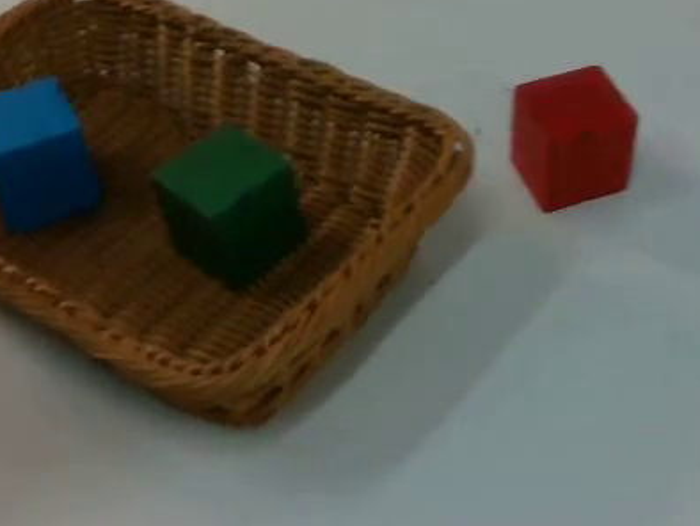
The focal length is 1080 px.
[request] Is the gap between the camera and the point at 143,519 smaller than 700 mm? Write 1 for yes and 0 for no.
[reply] 1
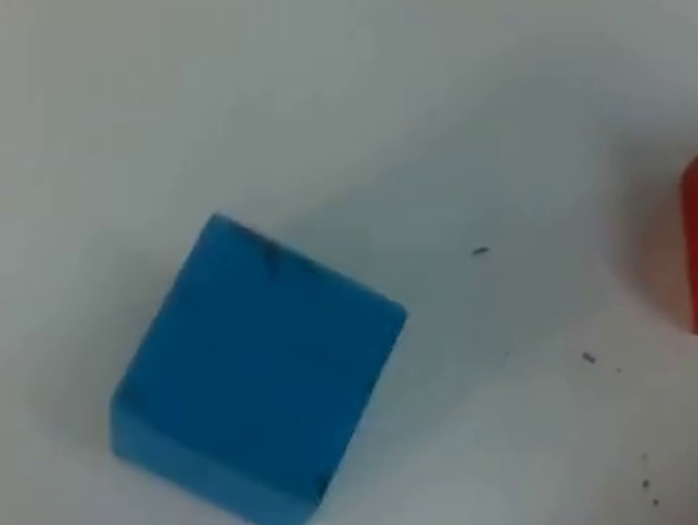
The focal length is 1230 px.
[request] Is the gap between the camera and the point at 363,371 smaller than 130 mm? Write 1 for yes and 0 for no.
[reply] 0
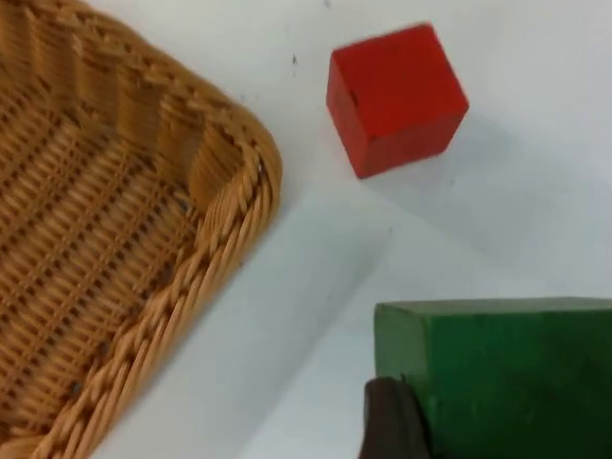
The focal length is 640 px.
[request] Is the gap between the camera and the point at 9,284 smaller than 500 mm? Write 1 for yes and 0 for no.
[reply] 1
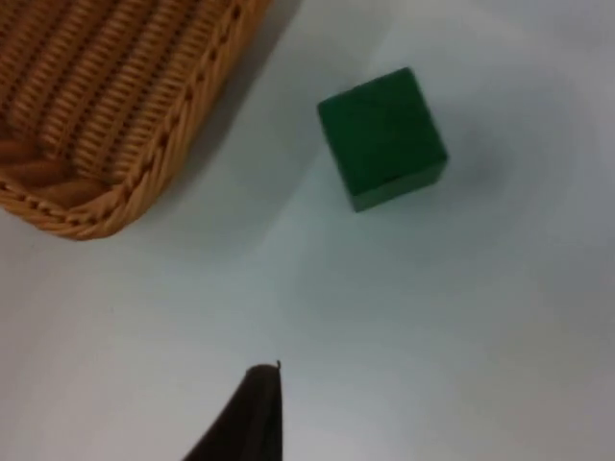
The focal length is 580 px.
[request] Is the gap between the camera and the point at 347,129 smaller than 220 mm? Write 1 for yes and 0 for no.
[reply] 0
